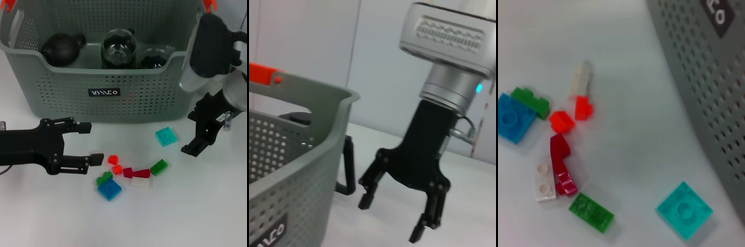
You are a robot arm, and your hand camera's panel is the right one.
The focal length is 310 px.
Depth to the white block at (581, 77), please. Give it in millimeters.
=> The depth is 267 mm.
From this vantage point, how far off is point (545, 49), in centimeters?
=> It's roughly 28.6 cm from the lens.
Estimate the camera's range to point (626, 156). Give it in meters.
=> 0.261 m from the camera.
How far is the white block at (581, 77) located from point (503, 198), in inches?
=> That's roughly 4.6 in.
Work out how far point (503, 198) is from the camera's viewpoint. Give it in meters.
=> It's roughly 0.239 m from the lens.
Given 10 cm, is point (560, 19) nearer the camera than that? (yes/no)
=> No.
